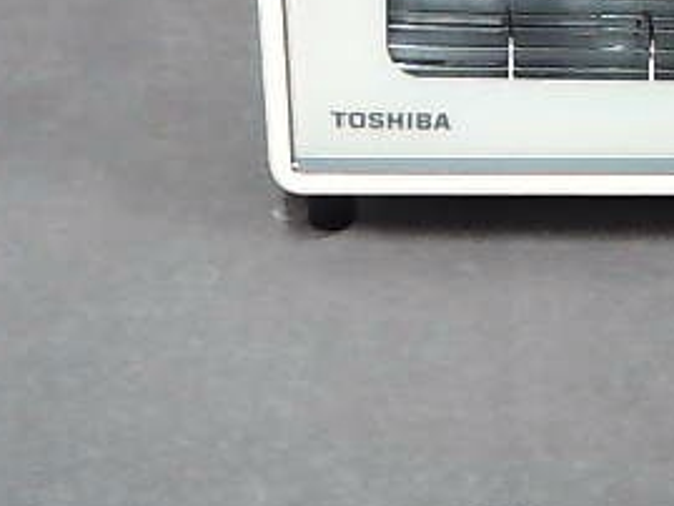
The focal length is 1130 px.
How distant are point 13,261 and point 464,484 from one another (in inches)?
7.82

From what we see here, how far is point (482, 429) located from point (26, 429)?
13.2cm

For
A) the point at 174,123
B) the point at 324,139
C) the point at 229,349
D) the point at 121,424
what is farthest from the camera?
the point at 174,123

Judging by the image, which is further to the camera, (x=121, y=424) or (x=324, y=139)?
(x=324, y=139)

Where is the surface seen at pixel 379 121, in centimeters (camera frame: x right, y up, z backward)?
(1.5, 4.6, -40.4)

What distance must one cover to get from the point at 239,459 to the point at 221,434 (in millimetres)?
13

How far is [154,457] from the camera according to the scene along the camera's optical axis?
1.088 feet

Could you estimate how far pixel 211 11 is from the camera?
0.678 meters

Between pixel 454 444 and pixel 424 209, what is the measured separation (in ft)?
0.488

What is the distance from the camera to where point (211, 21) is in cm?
66.0

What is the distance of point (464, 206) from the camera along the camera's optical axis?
1.510ft

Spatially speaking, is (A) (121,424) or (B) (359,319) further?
(B) (359,319)

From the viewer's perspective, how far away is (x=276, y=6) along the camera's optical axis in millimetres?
378

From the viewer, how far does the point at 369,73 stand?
394 mm

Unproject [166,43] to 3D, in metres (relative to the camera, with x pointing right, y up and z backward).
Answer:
(-0.088, 0.110, -0.631)

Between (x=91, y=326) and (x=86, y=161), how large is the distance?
5.07 inches

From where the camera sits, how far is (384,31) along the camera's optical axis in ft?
1.270

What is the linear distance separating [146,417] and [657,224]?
0.216 metres

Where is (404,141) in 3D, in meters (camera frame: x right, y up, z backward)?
(0.024, 0.040, -0.408)

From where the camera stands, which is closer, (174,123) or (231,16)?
(174,123)

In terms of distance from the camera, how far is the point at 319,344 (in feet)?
1.241

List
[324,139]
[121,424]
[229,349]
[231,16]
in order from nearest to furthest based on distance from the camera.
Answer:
[121,424] → [229,349] → [324,139] → [231,16]

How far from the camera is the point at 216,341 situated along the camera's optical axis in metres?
0.382
